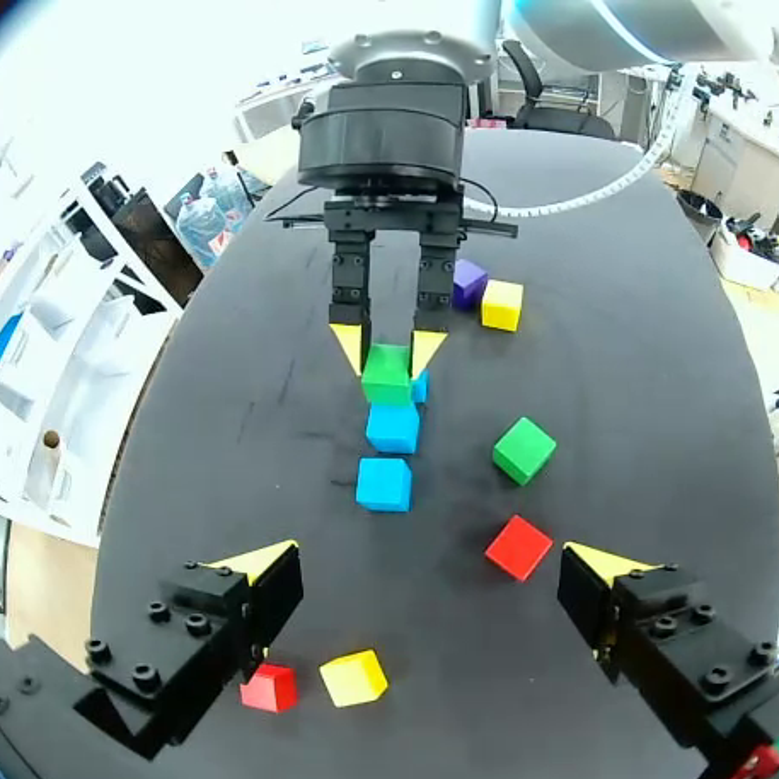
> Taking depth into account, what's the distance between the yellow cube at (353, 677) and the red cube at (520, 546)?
13.3 cm
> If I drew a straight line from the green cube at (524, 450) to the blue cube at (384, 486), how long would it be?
9.3 cm
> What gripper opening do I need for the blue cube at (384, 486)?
3.5 cm
